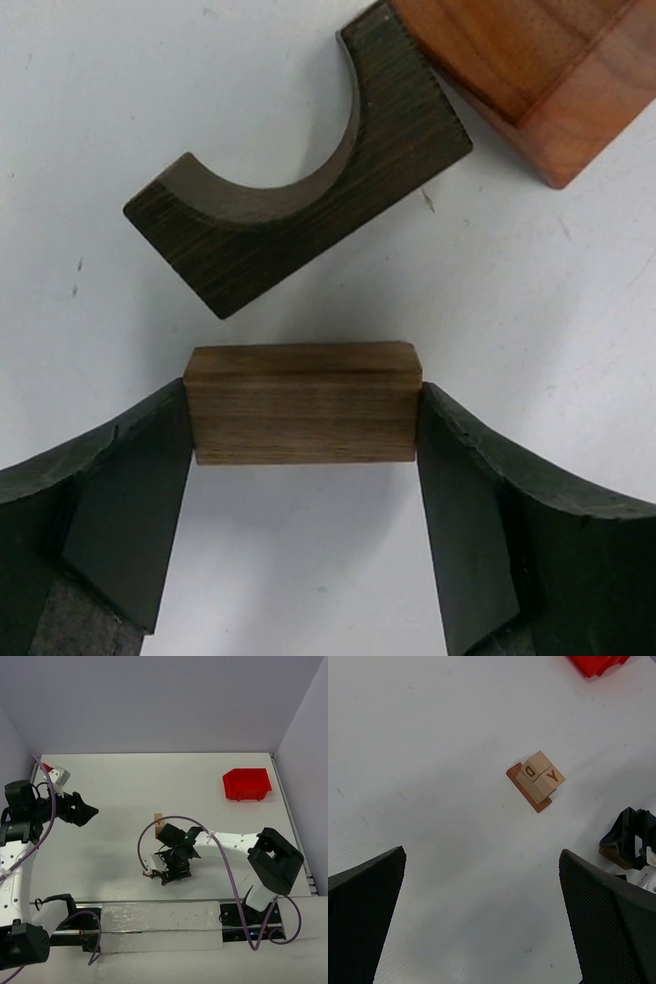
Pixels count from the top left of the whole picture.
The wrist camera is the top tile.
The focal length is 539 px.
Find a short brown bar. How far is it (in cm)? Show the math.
Position in the image: (299, 400)
Opposite edges: (302, 343), (304, 464)
Size in the image = √((304 - 302)² + (464 - 343)²) = 121 px
Physical size ≈ 3.2 cm
Distance from the camera = focal length · physical size / size in the image = 539 · 3.2 / 121 = 14.3 cm
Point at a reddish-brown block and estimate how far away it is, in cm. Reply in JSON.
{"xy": [532, 62], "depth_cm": 9.1}
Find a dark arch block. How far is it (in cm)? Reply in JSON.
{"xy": [286, 219], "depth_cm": 10.1}
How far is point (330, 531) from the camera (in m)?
0.182
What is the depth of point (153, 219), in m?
0.100
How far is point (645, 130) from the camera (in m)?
0.121
